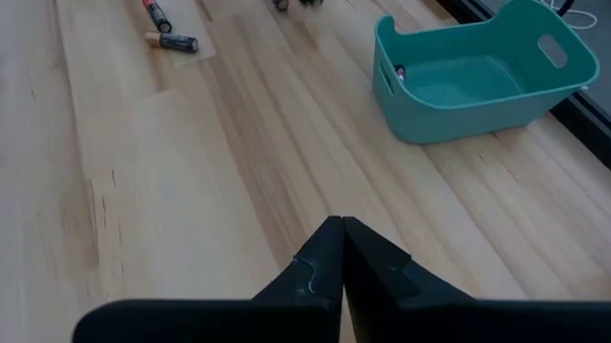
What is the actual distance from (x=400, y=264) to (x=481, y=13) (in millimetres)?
351

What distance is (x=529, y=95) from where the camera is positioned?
0.740 ft

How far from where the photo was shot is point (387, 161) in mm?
264

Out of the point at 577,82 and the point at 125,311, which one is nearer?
the point at 125,311

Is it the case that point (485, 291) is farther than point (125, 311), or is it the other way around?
point (485, 291)

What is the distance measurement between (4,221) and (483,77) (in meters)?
0.408

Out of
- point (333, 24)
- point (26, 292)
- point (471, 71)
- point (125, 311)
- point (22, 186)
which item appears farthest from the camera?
point (333, 24)

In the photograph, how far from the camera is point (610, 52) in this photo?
145.5 centimetres

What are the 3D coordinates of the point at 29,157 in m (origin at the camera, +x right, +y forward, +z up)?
(-0.220, 0.260, 0.011)

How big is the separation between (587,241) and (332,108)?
214 mm

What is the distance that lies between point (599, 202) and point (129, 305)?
12.76 inches

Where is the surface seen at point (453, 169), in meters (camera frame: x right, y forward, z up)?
(0.117, 0.261, 0.002)

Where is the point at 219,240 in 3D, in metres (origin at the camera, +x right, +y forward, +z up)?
(-0.060, 0.230, -0.048)

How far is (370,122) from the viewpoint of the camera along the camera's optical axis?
0.282 metres

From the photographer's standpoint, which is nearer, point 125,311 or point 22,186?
point 125,311

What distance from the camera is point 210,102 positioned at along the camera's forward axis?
0.291m

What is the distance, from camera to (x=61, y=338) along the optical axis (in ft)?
0.650

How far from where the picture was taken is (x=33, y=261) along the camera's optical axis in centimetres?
22.0

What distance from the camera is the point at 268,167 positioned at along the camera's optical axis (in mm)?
259

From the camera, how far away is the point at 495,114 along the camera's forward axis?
0.242m

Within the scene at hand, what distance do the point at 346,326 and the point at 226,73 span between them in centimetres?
23.7

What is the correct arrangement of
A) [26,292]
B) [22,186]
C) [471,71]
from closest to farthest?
[26,292], [22,186], [471,71]

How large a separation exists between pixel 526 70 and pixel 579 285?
0.596 ft
